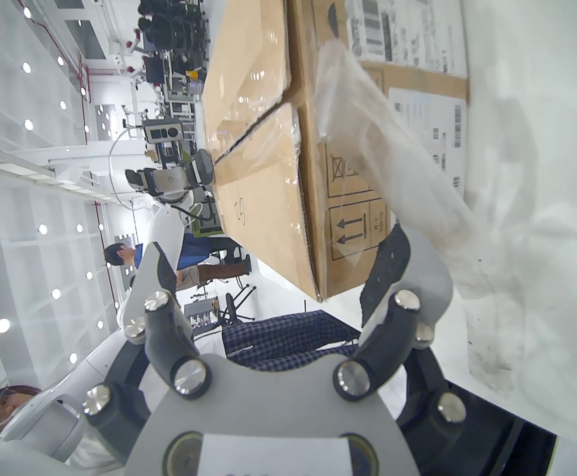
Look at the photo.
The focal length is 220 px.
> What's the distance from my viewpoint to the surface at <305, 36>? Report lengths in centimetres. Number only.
10.1
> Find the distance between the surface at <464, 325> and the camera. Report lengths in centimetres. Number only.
20.1
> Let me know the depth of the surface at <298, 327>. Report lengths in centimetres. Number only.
76.7
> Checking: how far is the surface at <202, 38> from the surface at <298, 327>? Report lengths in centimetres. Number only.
448.6
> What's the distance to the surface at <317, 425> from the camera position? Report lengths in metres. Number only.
0.048
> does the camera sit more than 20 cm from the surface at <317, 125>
no
